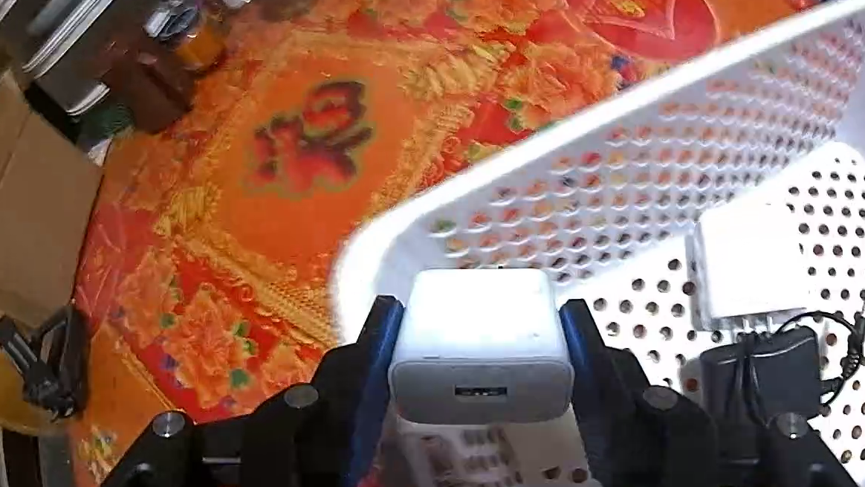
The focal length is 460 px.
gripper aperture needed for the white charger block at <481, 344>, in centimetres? 3.8 cm
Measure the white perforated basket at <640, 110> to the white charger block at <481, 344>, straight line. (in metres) 0.100 m
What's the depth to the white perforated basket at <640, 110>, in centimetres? 15.2 cm
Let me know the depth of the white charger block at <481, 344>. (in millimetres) 96 mm
